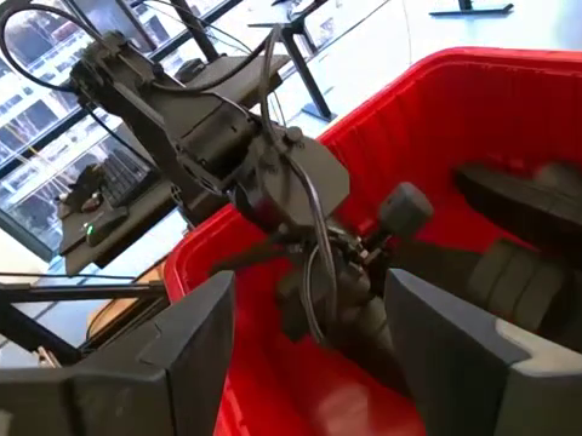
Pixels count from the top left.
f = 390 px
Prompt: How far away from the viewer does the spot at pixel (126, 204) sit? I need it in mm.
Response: 1008mm

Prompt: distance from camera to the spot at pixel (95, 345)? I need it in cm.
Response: 73.8cm

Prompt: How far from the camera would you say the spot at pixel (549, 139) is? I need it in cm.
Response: 40.9cm

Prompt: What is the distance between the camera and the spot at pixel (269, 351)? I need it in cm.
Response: 53.3cm

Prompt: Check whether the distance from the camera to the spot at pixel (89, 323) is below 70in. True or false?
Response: true

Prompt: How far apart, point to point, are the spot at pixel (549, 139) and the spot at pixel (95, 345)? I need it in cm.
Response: 78.2cm

